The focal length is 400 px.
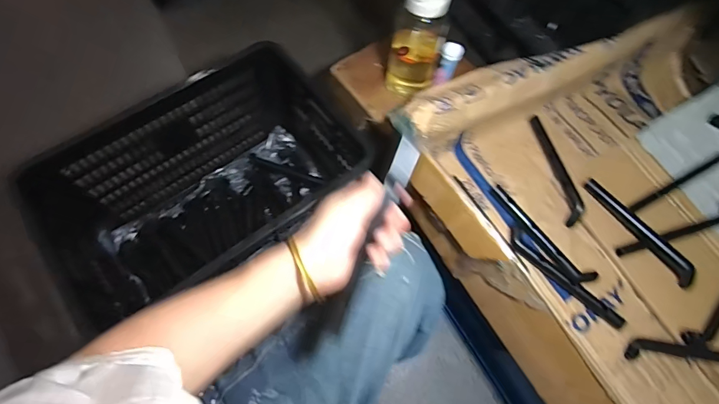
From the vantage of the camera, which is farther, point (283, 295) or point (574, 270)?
point (574, 270)

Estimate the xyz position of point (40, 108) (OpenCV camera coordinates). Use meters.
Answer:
(-1.276, -0.374, 1.602)

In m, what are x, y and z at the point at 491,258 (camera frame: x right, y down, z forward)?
(0.197, 0.084, 0.599)

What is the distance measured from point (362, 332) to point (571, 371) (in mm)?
332

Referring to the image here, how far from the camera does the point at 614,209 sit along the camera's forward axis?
729 mm

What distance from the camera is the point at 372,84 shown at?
0.831 metres

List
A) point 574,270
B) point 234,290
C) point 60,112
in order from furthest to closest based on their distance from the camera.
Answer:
point 60,112
point 574,270
point 234,290

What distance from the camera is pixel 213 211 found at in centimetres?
92.7

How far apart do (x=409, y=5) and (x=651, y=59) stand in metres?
0.614

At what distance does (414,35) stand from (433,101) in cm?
16.2

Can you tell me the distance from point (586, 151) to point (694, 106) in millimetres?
205

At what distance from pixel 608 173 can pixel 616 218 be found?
107 mm

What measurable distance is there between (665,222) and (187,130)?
0.950m

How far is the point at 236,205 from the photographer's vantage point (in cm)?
94.7

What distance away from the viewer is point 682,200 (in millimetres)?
750

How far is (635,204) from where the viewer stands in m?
0.757

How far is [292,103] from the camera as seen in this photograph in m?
1.064

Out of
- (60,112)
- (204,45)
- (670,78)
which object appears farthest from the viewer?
(60,112)

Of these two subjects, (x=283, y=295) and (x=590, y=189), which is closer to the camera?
(x=283, y=295)

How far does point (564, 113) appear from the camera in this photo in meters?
0.844

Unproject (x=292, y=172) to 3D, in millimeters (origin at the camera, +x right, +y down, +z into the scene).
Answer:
(-170, -76, 1016)

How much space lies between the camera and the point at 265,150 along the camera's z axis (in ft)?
3.354
